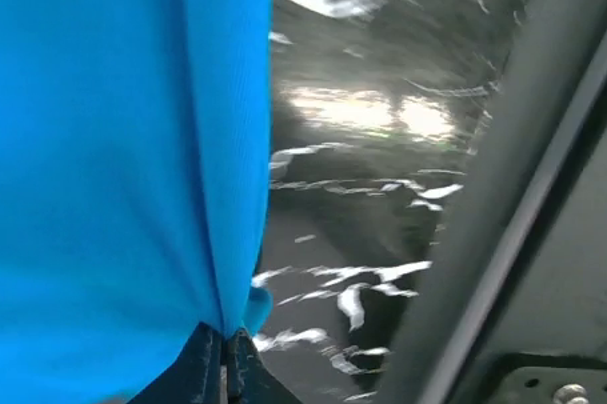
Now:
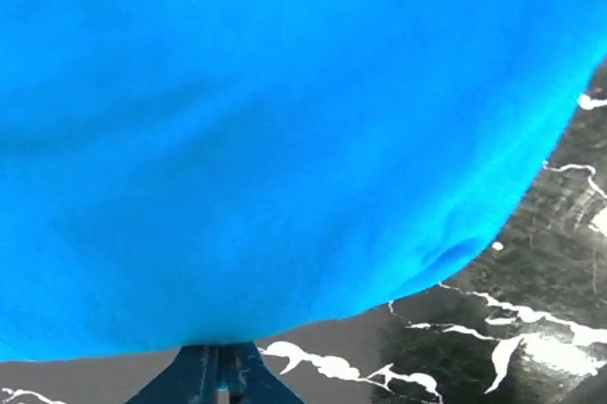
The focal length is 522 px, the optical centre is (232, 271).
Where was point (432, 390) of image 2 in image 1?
[319, 339]
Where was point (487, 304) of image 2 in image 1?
[319, 274]
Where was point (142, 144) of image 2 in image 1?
[71, 251]
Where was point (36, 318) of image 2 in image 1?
[47, 373]
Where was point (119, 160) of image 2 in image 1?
[61, 264]
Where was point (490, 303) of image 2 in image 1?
[320, 273]
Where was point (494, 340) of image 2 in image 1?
[337, 294]
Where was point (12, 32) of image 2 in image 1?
out of view
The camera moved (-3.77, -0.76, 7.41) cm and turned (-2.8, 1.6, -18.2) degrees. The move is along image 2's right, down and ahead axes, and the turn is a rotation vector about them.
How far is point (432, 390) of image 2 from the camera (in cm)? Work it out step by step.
Match in image 1: (319, 339)
Lens distortion: small
Without the rotation = (319, 339) rotated by (2.8, -1.6, 18.2) degrees = (283, 335)
Disparity in x = 283 - 432 = -149 px
Pixels from centre = 283 - 232 = 51 px
Depth = (focal length * move right - pixels from centre * move ahead) / disparity = (522 * (-3.77) - 51 * 7.41) / (-149) = (-1967.94 - 377.91) / (-149) = -2345.85 / (-149) = 15.7 cm
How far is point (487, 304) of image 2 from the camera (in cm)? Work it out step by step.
Match in image 1: (319, 274)
Lens distortion: small
Without the rotation = (319, 274) rotated by (2.8, -1.6, 18.2) degrees = (303, 274)
Disparity in x = 303 - 487 = -184 px
Pixels from centre = 303 - 232 = 71 px
Depth = (focal length * move right - pixels from centre * move ahead) / disparity = (522 * (-3.77) - 71 * 7.41) / (-184) = (-1967.94 - 526.11) / (-184) = -2494.05 / (-184) = 13.6 cm
